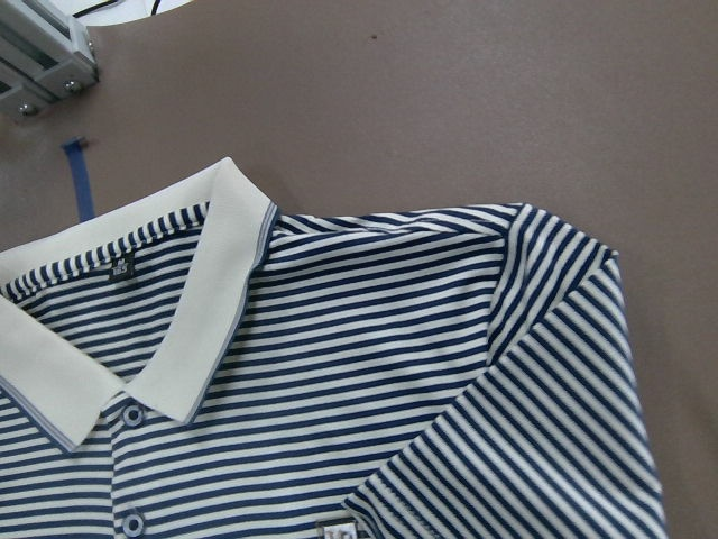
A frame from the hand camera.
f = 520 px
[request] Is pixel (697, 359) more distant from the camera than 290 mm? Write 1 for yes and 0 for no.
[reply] 0
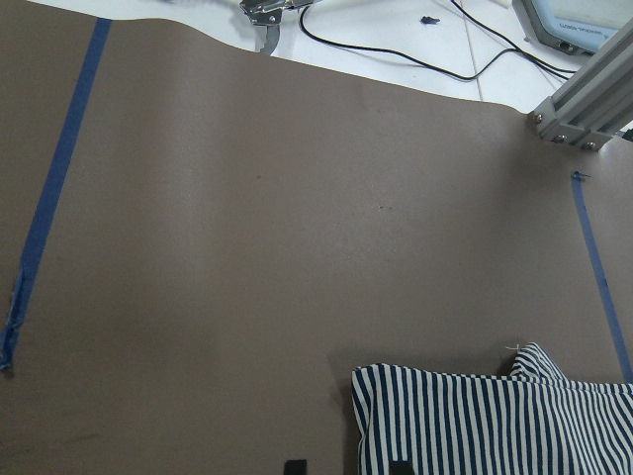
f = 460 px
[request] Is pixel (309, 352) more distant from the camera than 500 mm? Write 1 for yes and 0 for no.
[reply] 0
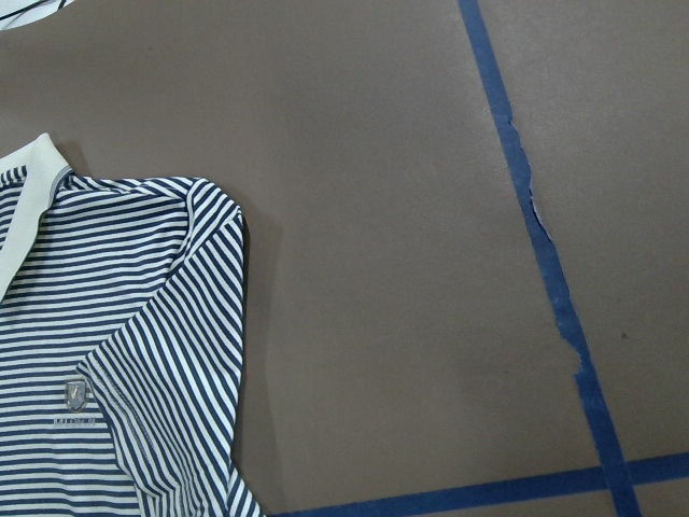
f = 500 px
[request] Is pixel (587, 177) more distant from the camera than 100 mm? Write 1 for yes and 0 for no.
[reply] 1
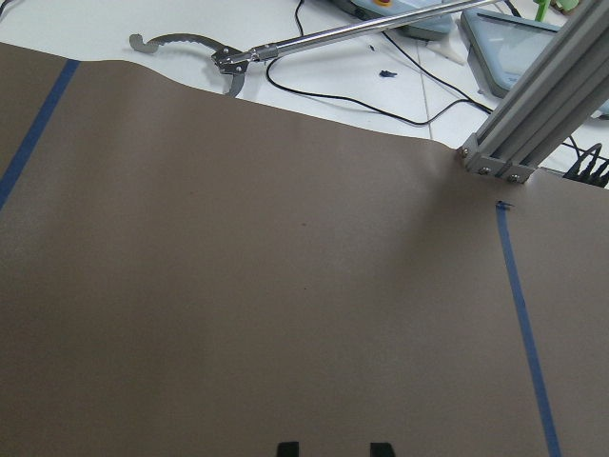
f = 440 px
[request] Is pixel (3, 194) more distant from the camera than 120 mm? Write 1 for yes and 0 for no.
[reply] 1
